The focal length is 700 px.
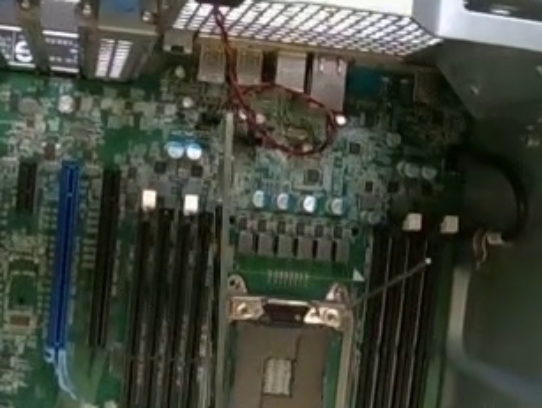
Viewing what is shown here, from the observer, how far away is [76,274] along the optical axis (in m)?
0.338

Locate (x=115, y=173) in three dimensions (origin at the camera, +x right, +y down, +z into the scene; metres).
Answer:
(-0.076, -0.015, 0.334)

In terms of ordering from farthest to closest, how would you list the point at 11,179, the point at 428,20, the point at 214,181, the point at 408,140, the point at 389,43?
the point at 408,140 → the point at 214,181 → the point at 11,179 → the point at 389,43 → the point at 428,20

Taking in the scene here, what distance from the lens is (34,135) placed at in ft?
1.090

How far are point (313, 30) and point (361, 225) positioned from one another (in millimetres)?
136

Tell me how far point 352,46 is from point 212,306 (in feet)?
0.468

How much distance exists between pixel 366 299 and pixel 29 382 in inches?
7.16

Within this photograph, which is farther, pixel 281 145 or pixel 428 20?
pixel 281 145

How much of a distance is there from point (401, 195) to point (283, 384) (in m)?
0.118

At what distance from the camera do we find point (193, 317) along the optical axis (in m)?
0.353

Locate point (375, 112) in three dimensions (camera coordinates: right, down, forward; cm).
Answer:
(5.3, -4.8, 38.0)

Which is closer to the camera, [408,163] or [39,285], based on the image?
[39,285]

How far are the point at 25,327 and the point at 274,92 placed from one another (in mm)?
172

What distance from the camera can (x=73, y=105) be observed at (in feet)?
1.103

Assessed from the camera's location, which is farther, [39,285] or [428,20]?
[39,285]

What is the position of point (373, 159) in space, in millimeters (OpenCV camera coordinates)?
(52, -23, 380)

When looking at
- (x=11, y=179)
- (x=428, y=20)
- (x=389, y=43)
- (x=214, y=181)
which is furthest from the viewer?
(x=214, y=181)

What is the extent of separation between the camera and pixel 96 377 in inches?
13.47

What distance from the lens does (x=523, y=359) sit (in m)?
0.337

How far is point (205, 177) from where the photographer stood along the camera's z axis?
355 millimetres

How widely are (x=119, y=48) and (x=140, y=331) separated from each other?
14.9 cm

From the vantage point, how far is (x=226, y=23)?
264mm

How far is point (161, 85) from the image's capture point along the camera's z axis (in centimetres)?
34.9
